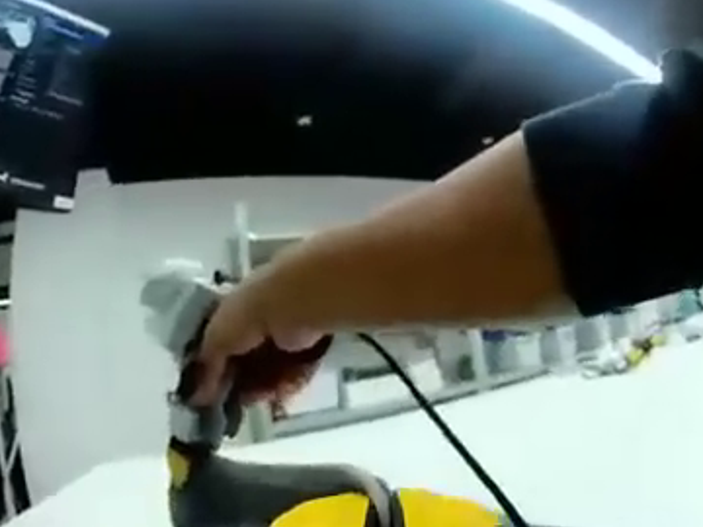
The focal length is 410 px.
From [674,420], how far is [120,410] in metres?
2.88

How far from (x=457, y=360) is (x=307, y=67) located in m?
2.59

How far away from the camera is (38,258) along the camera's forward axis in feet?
7.71

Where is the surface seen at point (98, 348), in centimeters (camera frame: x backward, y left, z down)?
(-241.4, 173.6, 52.8)

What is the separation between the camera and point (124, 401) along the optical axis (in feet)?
7.78

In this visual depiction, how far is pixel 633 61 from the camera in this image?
2.17 metres

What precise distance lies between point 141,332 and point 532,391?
2470mm

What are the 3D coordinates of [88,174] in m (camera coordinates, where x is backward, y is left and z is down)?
(-2.728, 2.047, -0.742)

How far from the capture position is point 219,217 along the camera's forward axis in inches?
121.30

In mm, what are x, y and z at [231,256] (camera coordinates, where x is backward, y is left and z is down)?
(-3015, 895, -62)

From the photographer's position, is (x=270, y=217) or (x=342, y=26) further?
(x=270, y=217)

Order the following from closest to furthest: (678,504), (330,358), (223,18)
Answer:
(678,504) → (223,18) → (330,358)

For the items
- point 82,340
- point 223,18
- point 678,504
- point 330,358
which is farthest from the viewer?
point 330,358

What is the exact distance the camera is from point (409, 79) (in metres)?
2.73

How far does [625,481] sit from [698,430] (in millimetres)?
161

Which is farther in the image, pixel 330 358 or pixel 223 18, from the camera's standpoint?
pixel 330 358

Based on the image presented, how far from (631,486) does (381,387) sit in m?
2.56

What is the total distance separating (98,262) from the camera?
259.5 cm

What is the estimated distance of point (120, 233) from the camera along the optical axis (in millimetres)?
2731

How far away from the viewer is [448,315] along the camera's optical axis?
0.21 m

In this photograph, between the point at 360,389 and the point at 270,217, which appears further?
the point at 270,217

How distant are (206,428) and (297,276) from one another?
0.15m

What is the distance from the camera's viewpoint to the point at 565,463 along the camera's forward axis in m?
0.40
